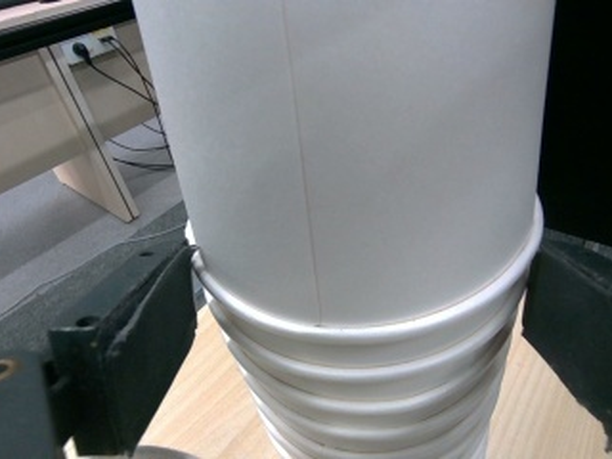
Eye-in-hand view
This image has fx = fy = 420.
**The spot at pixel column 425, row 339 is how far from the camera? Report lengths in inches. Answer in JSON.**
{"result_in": 2.9}

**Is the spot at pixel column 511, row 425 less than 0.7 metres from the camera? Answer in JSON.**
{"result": true}

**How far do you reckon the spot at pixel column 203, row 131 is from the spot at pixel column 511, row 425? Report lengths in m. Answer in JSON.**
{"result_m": 0.333}

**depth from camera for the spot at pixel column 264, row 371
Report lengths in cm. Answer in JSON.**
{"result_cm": 8.7}

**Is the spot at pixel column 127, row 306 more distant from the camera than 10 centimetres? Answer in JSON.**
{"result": false}

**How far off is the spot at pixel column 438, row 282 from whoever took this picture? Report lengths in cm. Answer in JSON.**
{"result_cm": 6.9}

